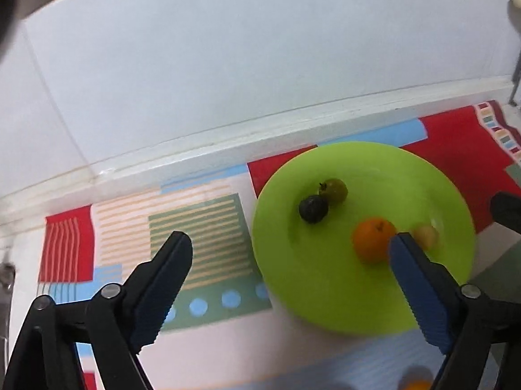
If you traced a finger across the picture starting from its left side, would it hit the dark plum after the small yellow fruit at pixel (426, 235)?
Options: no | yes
no
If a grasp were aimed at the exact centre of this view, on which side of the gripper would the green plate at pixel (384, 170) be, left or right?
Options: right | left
right
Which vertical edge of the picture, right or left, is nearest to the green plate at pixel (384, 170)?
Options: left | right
right
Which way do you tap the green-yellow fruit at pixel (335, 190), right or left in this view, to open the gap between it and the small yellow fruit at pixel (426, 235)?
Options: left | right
left
